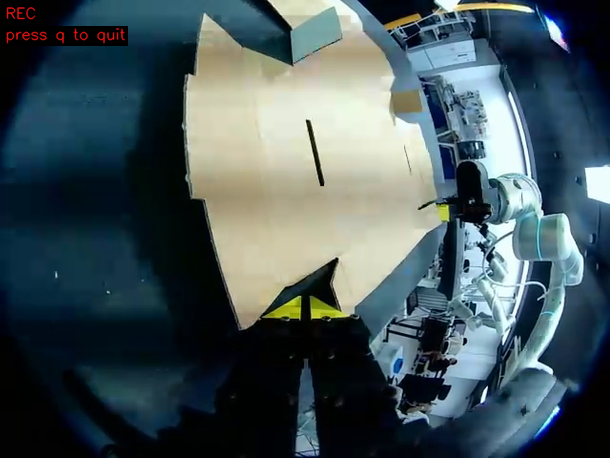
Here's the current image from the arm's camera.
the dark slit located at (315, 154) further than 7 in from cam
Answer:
no
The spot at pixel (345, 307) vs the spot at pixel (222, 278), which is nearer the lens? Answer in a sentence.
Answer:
The nearer one is the spot at pixel (222, 278).
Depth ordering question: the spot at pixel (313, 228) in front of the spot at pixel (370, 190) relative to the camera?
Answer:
yes
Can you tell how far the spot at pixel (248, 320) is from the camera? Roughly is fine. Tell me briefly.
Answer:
3 in, roughly.
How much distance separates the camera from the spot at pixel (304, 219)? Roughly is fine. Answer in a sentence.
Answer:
The depth is 4 in.
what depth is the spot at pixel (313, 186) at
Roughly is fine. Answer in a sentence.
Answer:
That's 5 in.
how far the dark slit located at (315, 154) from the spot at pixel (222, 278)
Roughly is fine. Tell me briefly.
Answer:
roughly 4 in
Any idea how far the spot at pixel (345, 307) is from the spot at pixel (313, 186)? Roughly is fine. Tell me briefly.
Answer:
About 3 in apart.
